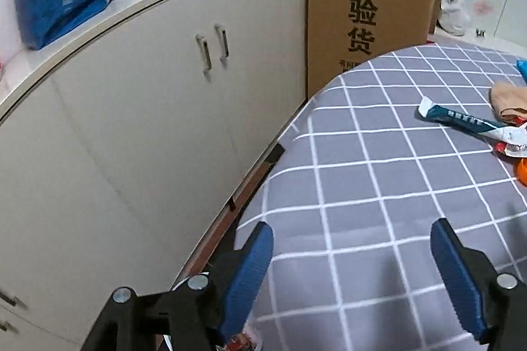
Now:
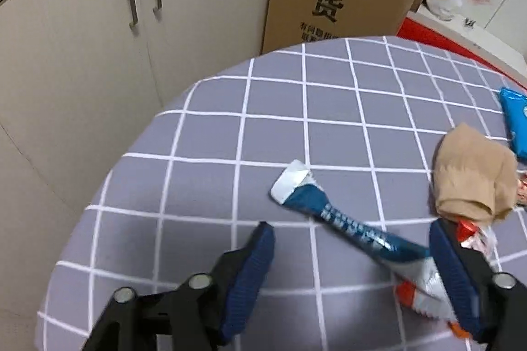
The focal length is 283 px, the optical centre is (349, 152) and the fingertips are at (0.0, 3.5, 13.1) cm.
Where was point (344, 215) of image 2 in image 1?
[459, 113]
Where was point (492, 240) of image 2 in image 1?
out of view
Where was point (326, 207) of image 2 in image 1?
[447, 115]
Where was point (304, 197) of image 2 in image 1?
[436, 111]
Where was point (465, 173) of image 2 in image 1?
[509, 99]
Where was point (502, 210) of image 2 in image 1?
out of view
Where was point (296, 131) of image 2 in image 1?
[414, 90]
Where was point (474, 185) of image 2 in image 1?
[516, 102]
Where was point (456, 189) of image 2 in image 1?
[507, 105]
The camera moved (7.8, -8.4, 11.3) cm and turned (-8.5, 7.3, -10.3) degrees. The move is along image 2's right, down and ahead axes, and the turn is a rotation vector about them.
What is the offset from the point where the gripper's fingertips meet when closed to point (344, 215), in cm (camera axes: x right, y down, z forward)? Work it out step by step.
In image 1: (459, 113)
Lens distortion: small
Corrected for the turn = (459, 113) rotated by (8.5, -7.3, 10.3) degrees = (430, 89)
Disparity in y = 89 - 215 = -126 px
Pixels from centre = 89 - 152 = -63 px
Depth = (focal length * move down - pixels from centre * move ahead) / disparity = (283 * (-8.4) - (-63) * 11.3) / (-126) = (-2377.2 - (-711.9)) / (-126) = -1665.3 / (-126) = 13.2 cm
Right of the camera = (x - centre x) * depth / focal length = (344 - 349) * 13.2 / 283 = -0.2 cm
Down from the camera = (y - centre y) * depth / focal length = (215 - 152) * 13.2 / 283 = 2.9 cm
Offset = (right, down, depth) - fingertips = (-0.2, 2.9, 13.2) - (0.0, 3.5, 13.1) = (-0.2, -0.6, 0.1) cm
Between the fingers? yes
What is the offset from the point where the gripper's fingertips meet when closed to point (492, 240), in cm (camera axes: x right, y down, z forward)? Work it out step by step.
In image 1: out of view, so can't triangulate
Depth by eye: about 15.0 cm
Right of the camera: about 8.7 cm
Down from the camera: about 5.3 cm
Offset = (right, down, depth) - fingertips = (8.7, 5.3, 15.0) - (0.0, 3.5, 13.1) = (8.7, 1.8, 1.9) cm
Between the fingers? no
